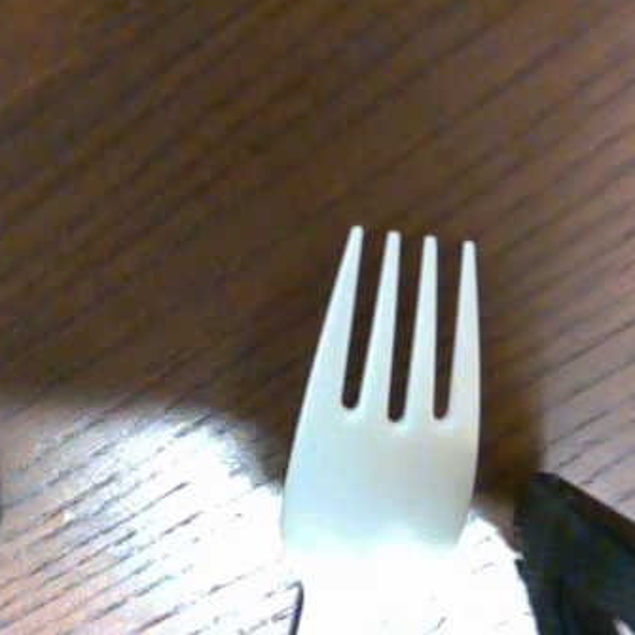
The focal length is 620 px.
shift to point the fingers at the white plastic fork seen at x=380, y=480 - Right 1.9 centimeters / up 0.8 centimeters.
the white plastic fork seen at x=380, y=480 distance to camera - 9.1 centimeters.
